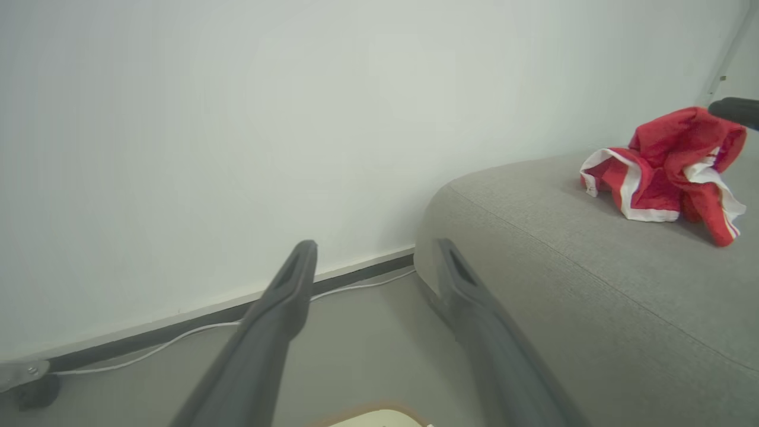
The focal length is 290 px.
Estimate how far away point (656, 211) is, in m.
0.42
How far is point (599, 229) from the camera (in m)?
0.43
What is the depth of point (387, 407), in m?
0.41
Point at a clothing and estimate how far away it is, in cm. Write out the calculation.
Position in the image: (664, 178)
Edge pixels: (653, 222), (687, 108)
Apparent size = sqrt((687 - 653)^2 + (222 - 108)^2) = 119 px
Actual size: about 16.5 cm
Distance = focal length * actual size / apparent size = 290 * 16.5 / 119 = 40.2 cm
